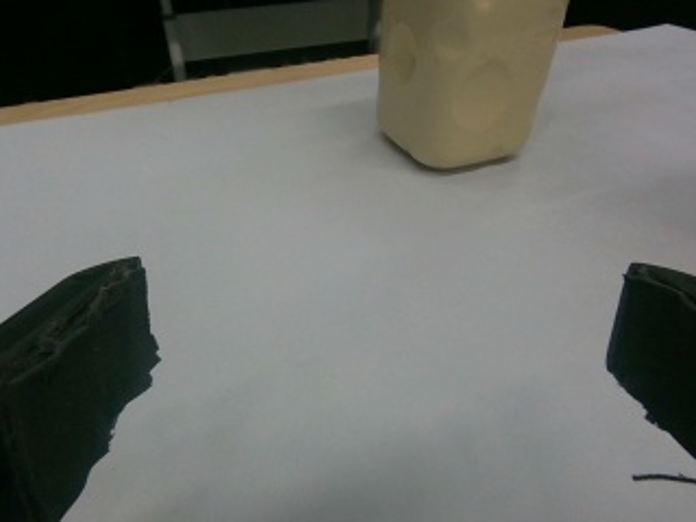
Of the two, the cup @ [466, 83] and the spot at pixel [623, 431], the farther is the cup @ [466, 83].
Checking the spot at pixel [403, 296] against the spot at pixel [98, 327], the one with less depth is the spot at pixel [98, 327].
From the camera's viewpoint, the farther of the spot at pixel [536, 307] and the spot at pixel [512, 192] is the spot at pixel [512, 192].
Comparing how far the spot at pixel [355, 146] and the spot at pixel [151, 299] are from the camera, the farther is the spot at pixel [355, 146].
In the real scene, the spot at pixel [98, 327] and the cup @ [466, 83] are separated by 9.3 inches, point to point.
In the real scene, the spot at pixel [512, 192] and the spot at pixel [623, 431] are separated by 6.0 inches, point to point.
